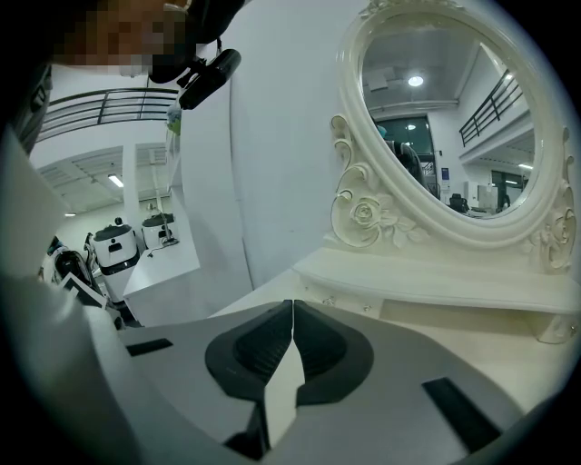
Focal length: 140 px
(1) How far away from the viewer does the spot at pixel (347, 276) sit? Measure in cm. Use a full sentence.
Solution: The camera sees the spot at pixel (347, 276) at a depth of 22.2 centimeters.
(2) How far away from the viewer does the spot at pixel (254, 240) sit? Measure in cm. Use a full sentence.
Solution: The camera sees the spot at pixel (254, 240) at a depth of 64.6 centimeters.
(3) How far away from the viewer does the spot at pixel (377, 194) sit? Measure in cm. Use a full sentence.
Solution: The camera sees the spot at pixel (377, 194) at a depth of 25.1 centimeters.
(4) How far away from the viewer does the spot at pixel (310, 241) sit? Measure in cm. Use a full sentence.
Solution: The camera sees the spot at pixel (310, 241) at a depth of 43.7 centimeters.
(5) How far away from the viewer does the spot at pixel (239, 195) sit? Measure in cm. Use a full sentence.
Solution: The camera sees the spot at pixel (239, 195) at a depth of 64.3 centimeters.
